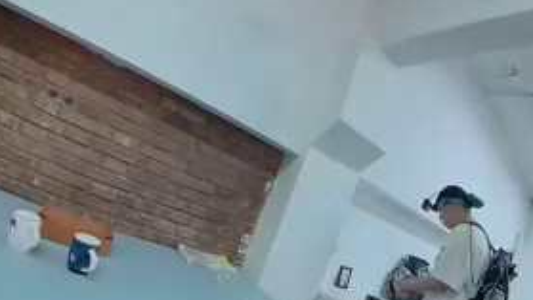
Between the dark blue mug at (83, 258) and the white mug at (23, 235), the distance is 16.0 centimetres.
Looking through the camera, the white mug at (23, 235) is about 57.8 centimetres away.
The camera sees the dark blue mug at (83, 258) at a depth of 63.8 centimetres.
